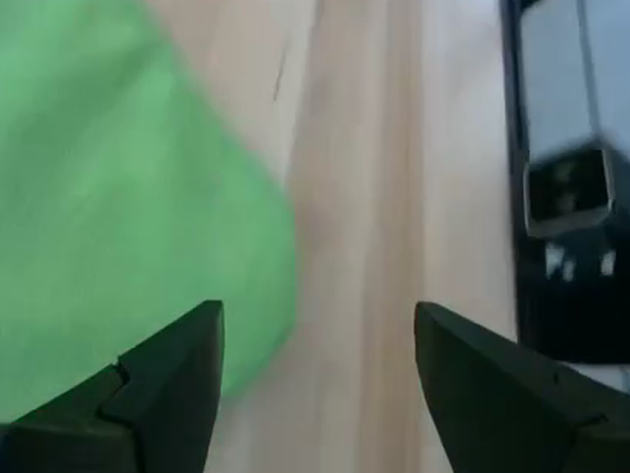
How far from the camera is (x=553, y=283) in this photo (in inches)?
10.70

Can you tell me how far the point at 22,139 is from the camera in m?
0.15

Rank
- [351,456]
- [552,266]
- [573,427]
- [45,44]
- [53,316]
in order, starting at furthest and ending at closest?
1. [552,266]
2. [351,456]
3. [45,44]
4. [53,316]
5. [573,427]

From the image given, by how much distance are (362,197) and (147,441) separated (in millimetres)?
179

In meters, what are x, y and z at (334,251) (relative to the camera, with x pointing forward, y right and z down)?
(0.212, 0.008, 0.006)

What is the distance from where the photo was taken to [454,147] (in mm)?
276

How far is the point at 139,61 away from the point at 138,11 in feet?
0.07

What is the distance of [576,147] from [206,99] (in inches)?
7.47

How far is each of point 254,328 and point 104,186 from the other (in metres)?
0.07

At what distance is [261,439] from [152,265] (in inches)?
2.81

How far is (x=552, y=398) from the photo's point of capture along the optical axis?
6.7cm

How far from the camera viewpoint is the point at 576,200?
10.10 inches

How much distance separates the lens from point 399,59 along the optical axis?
0.890 ft

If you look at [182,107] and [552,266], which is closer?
[182,107]

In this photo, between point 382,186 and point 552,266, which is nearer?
point 382,186

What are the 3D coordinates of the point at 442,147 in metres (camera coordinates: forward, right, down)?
(0.270, 0.067, -0.047)

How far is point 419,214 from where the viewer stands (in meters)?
0.25

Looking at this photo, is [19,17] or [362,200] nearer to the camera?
[19,17]

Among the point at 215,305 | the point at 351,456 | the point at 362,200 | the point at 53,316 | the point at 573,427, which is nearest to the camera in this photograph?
the point at 573,427

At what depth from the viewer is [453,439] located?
0.09 m

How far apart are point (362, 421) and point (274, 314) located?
5.5 centimetres

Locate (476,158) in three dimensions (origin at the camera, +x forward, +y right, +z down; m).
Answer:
(0.284, 0.088, -0.043)

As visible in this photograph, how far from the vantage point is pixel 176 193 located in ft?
0.59
